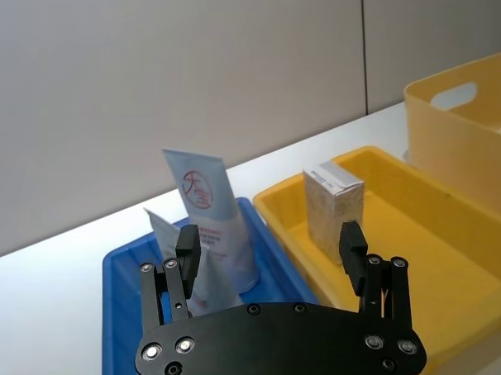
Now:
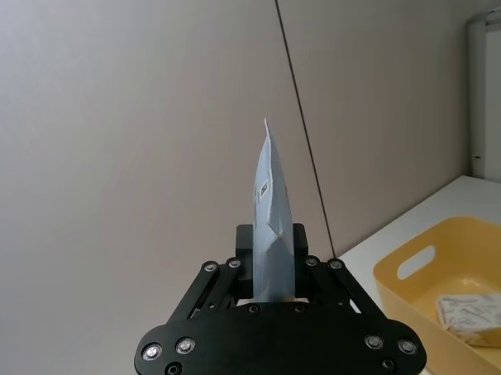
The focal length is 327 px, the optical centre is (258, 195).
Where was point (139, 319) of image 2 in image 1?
[172, 122]
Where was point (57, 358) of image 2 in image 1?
[99, 138]
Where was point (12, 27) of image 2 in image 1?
out of view
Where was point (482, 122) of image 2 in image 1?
out of view
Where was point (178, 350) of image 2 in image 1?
on the gripper
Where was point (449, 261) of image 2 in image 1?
[488, 105]
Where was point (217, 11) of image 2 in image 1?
out of view
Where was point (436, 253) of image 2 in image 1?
[475, 94]
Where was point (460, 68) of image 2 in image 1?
out of view
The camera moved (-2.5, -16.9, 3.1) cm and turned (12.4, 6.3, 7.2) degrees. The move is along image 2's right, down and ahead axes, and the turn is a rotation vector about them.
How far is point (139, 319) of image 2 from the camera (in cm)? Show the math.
In image 1: (172, 122)
Lens distortion: small
With the camera's turn undone = (172, 122) rotated by (-12.4, -6.3, -7.2) degrees = (130, 206)
Shift in y = 206 - 319 = -113 px
Pixels from centre = 206 - 195 = 11 px
Depth = (focal length × move down - pixels from centre × move ahead) / shift = (327 × (-16.9) - 11 × 3.1) / (-113) = (-5526.3 - 34.1) / (-113) = -5560.4 / (-113) = 49.2 cm
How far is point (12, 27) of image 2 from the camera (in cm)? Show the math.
In image 1: out of view, so can't triangulate
Depth ≈ 33.4 cm
